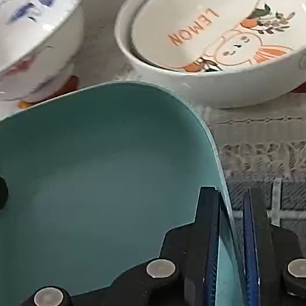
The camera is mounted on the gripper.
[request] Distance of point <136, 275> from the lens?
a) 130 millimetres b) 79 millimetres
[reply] b
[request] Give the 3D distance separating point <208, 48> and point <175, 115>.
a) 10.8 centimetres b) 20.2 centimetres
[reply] b
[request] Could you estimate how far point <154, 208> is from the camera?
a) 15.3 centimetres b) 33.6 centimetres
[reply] a
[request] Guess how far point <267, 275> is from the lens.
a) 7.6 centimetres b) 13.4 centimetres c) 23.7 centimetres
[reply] a
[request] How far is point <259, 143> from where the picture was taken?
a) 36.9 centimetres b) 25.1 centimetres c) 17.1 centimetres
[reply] b
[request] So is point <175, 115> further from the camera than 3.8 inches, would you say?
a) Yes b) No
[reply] a
